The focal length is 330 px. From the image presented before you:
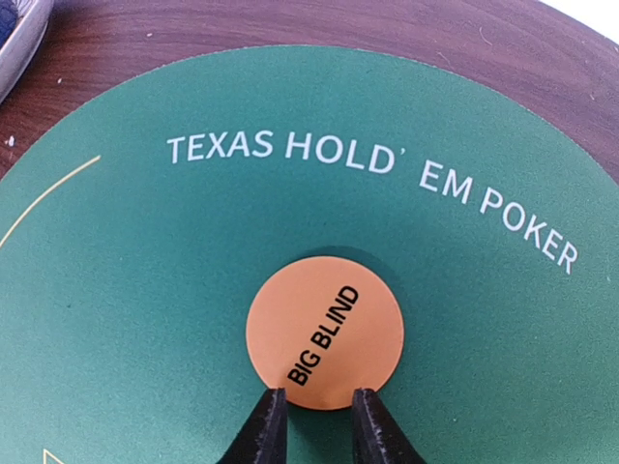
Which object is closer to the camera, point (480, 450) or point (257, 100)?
point (480, 450)

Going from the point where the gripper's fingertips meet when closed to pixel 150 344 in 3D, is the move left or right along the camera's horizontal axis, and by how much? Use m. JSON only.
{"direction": "left", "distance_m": 0.061}

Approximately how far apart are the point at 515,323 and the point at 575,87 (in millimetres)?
120

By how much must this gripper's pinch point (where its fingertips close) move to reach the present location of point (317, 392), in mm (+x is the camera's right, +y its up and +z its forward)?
(-1, 4, 1)

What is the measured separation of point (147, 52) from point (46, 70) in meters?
0.087

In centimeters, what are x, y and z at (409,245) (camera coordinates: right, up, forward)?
(3.1, -0.5, 10.4)

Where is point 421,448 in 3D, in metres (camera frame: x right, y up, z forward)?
(0.036, -0.074, 0.090)

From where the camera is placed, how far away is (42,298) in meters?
0.110

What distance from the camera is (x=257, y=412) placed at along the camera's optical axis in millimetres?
77

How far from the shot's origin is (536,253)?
100mm

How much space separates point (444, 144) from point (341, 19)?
0.247 ft

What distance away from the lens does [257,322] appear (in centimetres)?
9.8

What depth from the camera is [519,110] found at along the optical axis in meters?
0.112

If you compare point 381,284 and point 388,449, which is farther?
point 381,284

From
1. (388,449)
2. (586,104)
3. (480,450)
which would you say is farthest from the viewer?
(586,104)

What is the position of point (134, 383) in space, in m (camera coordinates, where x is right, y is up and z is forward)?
(-0.067, -0.057, 0.101)

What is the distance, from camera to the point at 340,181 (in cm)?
11.0

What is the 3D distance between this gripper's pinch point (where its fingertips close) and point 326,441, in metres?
0.016

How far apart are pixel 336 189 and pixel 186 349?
0.248 feet

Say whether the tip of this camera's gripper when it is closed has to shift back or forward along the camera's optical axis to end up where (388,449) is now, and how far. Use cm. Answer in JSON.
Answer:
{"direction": "back", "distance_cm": 3.2}

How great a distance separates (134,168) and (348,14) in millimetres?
116

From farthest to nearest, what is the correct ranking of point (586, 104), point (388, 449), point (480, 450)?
point (586, 104) → point (480, 450) → point (388, 449)

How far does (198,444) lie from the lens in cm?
9.5

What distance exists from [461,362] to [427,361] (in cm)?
1.3

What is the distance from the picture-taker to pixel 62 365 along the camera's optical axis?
10.3 centimetres

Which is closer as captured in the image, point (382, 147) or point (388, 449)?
point (388, 449)

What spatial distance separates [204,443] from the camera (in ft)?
0.312
